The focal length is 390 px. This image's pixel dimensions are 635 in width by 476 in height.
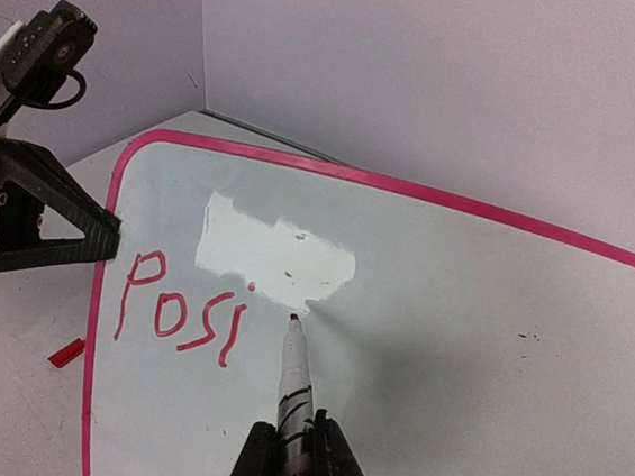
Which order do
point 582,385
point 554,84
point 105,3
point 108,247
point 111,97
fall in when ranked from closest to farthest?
1. point 582,385
2. point 108,247
3. point 554,84
4. point 105,3
5. point 111,97

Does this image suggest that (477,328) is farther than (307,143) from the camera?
No

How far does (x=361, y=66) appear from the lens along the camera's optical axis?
1.973 feet

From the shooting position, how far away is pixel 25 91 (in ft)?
0.48

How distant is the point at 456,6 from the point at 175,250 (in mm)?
513

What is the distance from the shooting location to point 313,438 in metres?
0.09

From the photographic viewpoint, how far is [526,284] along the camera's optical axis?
140 mm

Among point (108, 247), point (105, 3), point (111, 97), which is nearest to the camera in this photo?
point (108, 247)

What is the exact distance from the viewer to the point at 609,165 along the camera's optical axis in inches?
16.92

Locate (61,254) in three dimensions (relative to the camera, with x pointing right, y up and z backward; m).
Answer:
(-0.121, -0.007, -0.156)

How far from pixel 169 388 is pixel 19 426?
249mm

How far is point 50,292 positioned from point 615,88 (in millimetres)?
756

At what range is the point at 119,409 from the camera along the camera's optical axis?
0.567 feet

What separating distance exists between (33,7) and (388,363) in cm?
70.4

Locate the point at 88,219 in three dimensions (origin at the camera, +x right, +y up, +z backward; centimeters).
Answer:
(-10.6, 0.9, -15.8)

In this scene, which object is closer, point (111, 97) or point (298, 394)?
point (298, 394)

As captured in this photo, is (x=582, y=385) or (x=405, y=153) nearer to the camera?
(x=582, y=385)

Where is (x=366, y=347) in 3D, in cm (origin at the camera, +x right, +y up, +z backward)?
(2.0, -4.4, -15.2)

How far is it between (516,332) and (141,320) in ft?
0.55

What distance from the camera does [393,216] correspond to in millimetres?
148

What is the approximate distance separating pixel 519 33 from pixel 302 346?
20.28 inches

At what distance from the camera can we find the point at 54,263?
15.6 cm

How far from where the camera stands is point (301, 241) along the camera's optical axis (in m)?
0.15
